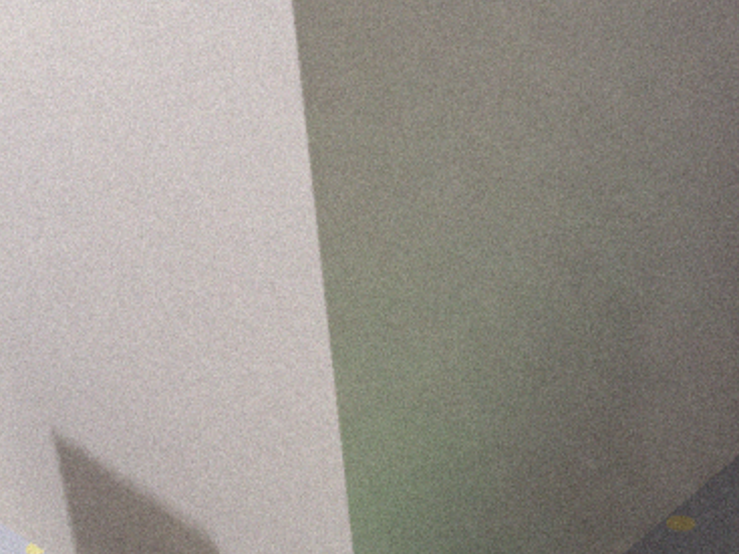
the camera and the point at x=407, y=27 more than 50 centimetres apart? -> Nope.
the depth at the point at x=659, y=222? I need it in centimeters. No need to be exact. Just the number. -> 37
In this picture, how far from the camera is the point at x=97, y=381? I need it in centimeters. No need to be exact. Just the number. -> 36
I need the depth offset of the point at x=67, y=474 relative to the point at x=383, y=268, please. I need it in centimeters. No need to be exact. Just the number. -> 11
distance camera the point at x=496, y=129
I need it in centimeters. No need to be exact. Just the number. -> 30
